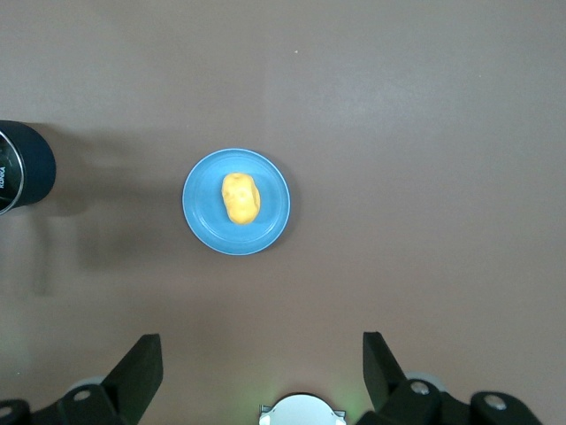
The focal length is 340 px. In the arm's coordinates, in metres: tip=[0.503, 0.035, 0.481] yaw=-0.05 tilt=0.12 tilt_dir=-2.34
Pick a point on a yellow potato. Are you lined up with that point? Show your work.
Yellow potato: pixel (240, 194)
Going straight down, the gripper lands at: (297, 192)
Error right in the image ≈ -0.095 m
Error up in the image ≈ 0.004 m
Image right, in the arm's axes = (cos(yaw), sin(yaw)) = (cos(-0.05), sin(-0.05)) = (0.999, -0.050)
Image up, in the arm's axes = (-sin(yaw), cos(yaw)) = (0.050, 0.999)
Move = error right * image right + error up * image up = -0.095 * (0.999, -0.050) + 0.004 * (0.050, 0.999) = (-0.095, 0.009) m
New position = tip + move = (0.503, 0.035) + (-0.095, 0.009) = (0.408, 0.044) m
Distance to move = sqrt((-0.095)^2 + 0.009^2) = 0.095 m
Lined up (within 0.02 m)? 0.095 >= 0.02, so no
